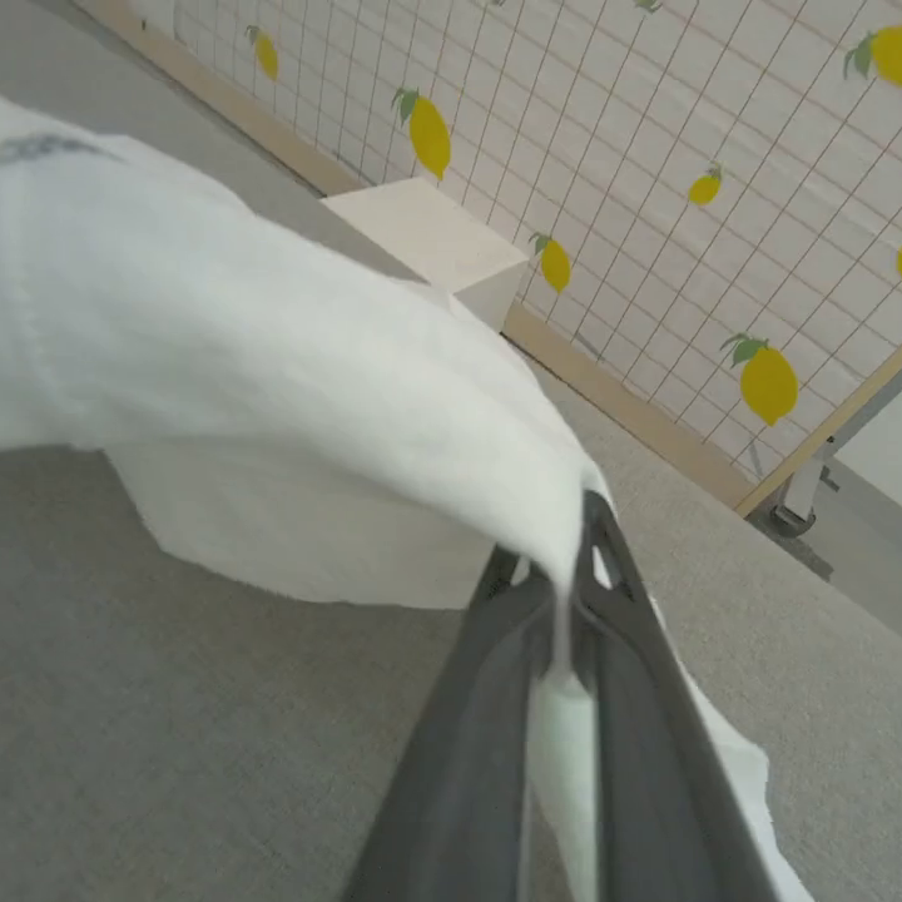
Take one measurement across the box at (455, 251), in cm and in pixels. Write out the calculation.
True size: about 25.0 cm
Edge pixels: (370, 188), (514, 295)
Size in the image = sqrt((514 - 370)^2 + (295 - 188)^2) = 179 px
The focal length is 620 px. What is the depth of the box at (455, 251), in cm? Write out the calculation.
Distance = focal length * true size / size in the image = 620 * 25.0 / 179 = 86.6 cm
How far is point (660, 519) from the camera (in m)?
0.33
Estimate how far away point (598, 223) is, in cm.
82.1
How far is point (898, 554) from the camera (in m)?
1.00
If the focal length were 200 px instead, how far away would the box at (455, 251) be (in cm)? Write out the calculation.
Distance = focal length * true size / size in the image = 200 * 25.0 / 179 = 27.9 cm
